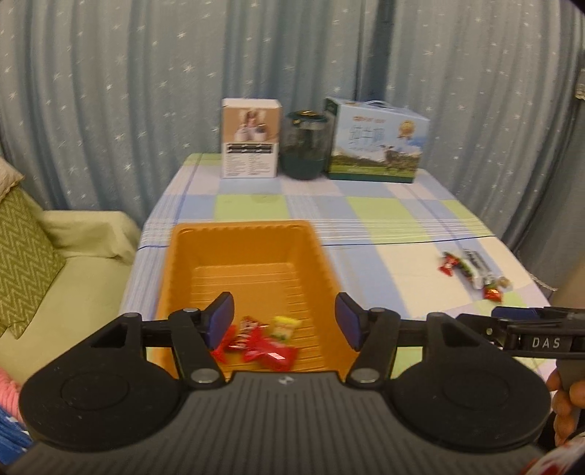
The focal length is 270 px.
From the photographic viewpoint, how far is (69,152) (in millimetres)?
756

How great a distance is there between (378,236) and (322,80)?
1.616 ft

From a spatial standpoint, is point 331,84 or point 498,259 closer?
point 498,259

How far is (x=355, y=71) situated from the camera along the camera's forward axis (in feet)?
2.26

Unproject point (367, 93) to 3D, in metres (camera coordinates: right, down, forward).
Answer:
(0.251, -0.427, 0.746)

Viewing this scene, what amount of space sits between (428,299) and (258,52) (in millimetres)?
771

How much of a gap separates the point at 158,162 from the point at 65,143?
0.41 meters

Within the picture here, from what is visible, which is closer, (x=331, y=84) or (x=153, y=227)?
(x=153, y=227)

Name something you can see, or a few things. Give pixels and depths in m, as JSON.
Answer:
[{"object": "orange tray", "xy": [190, 255], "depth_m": 0.399}]

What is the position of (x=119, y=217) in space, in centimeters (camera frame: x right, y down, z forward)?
(-56.9, -4.6, 81.2)

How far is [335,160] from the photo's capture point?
685 mm

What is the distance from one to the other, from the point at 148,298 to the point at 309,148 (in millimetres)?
501

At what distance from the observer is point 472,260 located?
1.492 feet

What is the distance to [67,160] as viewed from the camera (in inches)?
30.19

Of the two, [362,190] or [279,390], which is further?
[362,190]

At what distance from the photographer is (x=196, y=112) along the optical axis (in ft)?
2.52

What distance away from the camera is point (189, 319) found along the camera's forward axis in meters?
0.09

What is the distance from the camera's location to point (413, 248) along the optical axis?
0.51m
